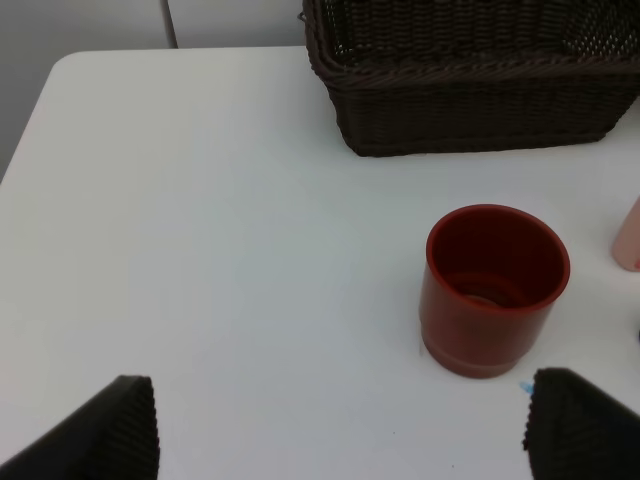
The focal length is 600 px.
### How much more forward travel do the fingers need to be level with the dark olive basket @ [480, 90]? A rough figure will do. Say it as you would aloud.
forty centimetres

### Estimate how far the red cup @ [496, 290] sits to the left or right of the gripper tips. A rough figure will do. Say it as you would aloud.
right by twelve centimetres

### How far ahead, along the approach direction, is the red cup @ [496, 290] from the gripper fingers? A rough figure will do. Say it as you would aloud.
twenty-nine centimetres

